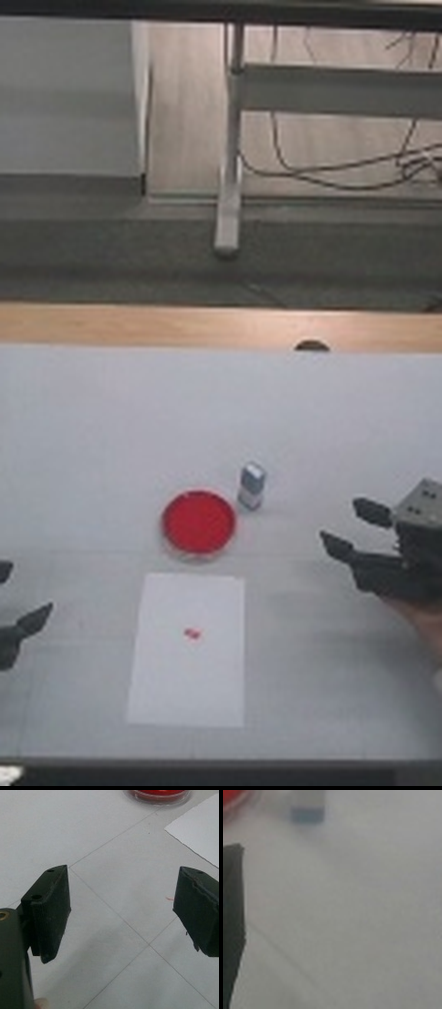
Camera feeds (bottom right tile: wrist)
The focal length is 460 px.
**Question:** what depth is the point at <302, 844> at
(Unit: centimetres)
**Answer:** Looks like 21.2 cm.

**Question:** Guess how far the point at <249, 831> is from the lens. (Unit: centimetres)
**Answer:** The point at <249, 831> sits about 21.5 cm away.

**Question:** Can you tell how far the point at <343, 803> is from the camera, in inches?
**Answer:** Looks like 9.0 in.

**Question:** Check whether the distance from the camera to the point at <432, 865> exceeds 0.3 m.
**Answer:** no

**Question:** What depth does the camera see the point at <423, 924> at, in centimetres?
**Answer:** The camera is 18.9 cm from the point at <423, 924>.

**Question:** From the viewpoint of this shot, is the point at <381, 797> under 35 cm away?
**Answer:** yes

